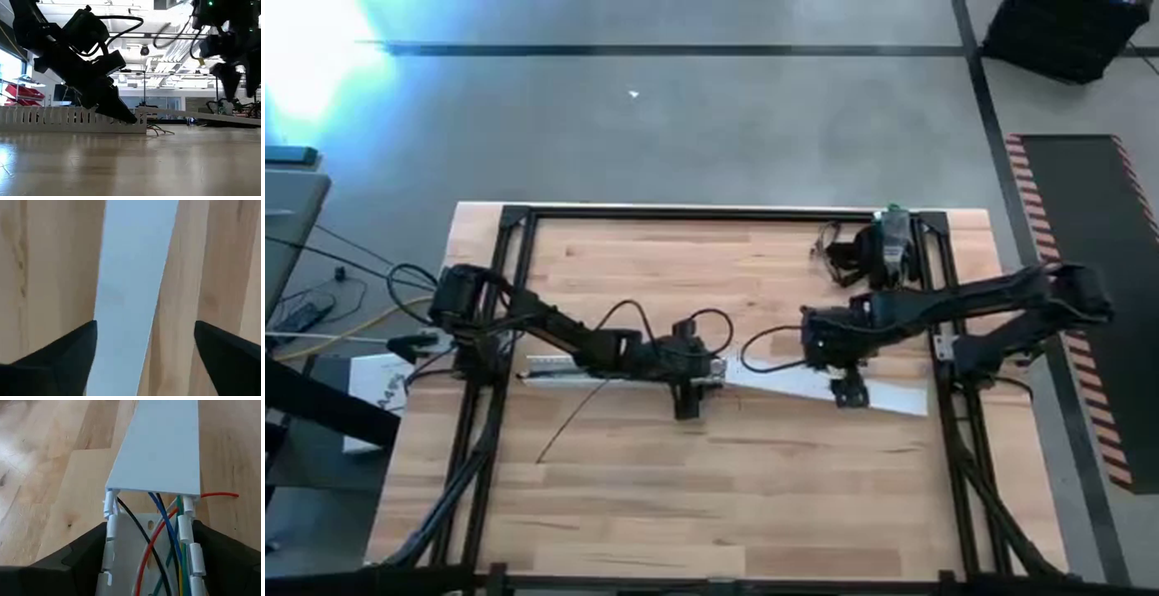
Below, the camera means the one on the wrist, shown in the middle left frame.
How far is the point at x=111, y=345 from where the picture was taken? I need it in centimetres. Tell me briefly.
Looks like 18.5 centimetres.

What's the range from the camera to the point at x=170, y=276? I need it in centimetres. Tell me briefly.
I'd say 17.0 centimetres.

Which is the more faraway one, the strip at x=130, y=282 or the point at x=48, y=362? Tell me briefly.
Looks like the strip at x=130, y=282.

Determine whether the point at x=108, y=357 is positioned farther from the camera than the point at x=231, y=210. Write 1 for yes and 0 for no.
1

